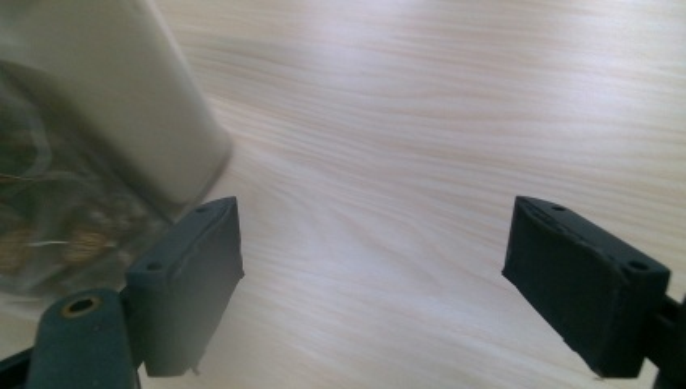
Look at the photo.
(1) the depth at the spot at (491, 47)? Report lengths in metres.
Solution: approximately 0.26 m
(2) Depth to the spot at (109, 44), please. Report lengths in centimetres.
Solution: approximately 14 cm
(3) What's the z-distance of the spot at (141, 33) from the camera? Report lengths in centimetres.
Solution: approximately 15 cm
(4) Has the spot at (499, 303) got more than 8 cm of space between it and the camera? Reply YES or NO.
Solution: YES
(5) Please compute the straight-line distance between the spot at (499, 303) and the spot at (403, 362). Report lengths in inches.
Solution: approximately 2 in
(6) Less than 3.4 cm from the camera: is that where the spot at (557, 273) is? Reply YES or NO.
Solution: NO
